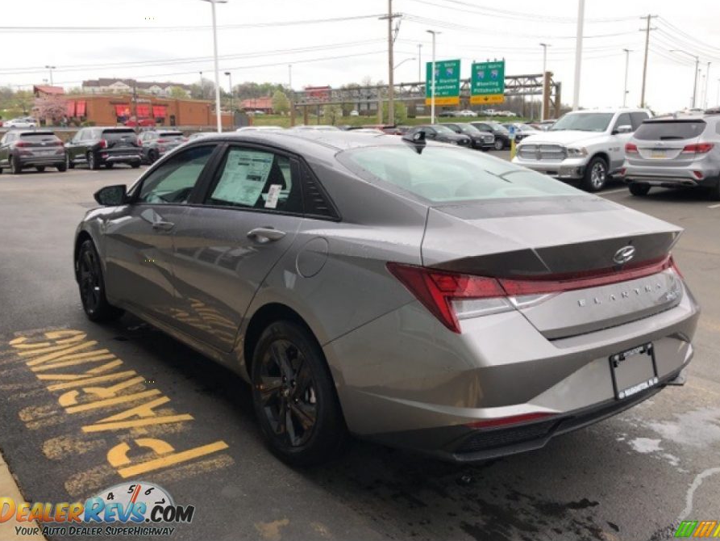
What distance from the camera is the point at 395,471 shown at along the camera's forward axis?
3282mm

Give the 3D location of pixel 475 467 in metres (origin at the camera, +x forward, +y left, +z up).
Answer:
(3.32, -0.58, -0.98)

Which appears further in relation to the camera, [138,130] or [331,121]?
[331,121]

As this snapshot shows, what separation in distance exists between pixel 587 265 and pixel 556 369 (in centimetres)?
47

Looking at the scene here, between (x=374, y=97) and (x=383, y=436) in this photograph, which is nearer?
(x=383, y=436)

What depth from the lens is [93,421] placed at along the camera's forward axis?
383 centimetres

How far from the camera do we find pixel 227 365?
149 inches

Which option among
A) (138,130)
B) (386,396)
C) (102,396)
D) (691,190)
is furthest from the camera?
(138,130)

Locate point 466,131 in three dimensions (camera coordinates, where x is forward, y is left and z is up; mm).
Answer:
(36537, -5869, 7667)

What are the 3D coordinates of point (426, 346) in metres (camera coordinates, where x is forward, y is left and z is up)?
(2.55, -0.25, -0.29)

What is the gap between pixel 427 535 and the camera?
2732mm

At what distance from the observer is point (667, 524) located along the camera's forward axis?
2.80 meters

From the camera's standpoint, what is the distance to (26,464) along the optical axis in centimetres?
333

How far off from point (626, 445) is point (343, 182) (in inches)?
80.2

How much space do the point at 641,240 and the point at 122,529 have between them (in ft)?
8.42

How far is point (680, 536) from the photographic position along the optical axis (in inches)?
107

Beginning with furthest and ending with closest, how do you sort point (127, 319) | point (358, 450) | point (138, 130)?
point (138, 130) > point (127, 319) > point (358, 450)

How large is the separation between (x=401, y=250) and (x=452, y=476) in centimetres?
124

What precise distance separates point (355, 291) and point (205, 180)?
1738mm

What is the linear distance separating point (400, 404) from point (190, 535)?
1.02m

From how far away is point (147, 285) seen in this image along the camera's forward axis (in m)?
4.54

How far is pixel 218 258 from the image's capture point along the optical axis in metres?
3.68
